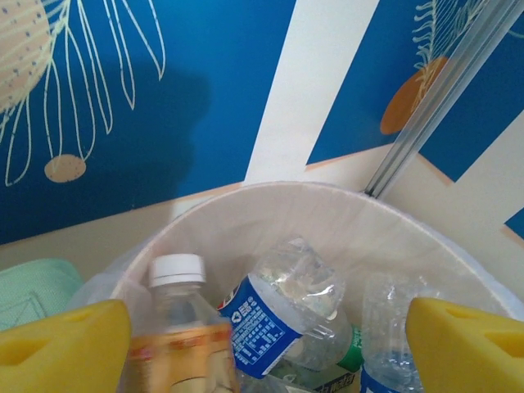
(1) would 4 cm of forward travel leave the gripper short of the white cap
Return a boolean.
Solution: True
(2) Is the gripper's aim off the bottle located at (272, 288) by no more than 5 cm? Return a boolean.
Solution: False
(3) What's the horizontal offset of the white cap from the tool tip in this view (centimeters)?
Solution: 5.1 left
(4) how far forward must the claw go to be level with the bottle located at (272, 288)
Answer in centimeters.
Solution: 9.8
